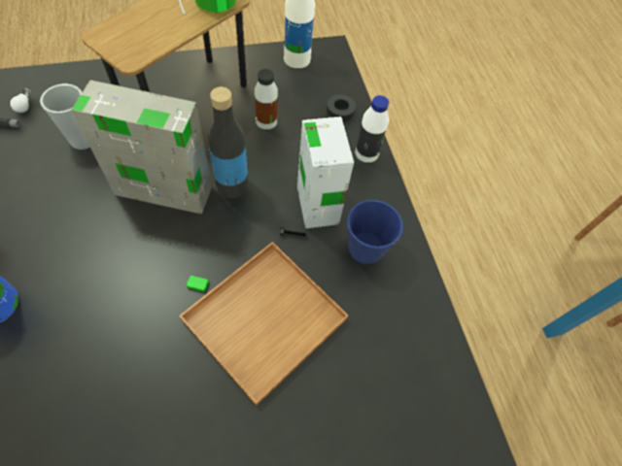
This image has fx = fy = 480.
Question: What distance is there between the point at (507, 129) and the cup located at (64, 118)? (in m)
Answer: Approximately 2.05 metres

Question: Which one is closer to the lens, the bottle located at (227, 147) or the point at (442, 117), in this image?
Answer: The bottle located at (227, 147)

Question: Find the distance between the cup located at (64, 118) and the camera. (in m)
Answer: Approximately 0.83 metres

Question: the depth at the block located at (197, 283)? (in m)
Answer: Approximately 0.79 metres

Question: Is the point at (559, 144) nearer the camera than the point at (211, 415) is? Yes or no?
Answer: No

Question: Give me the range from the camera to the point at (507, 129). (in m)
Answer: Approximately 2.31 metres

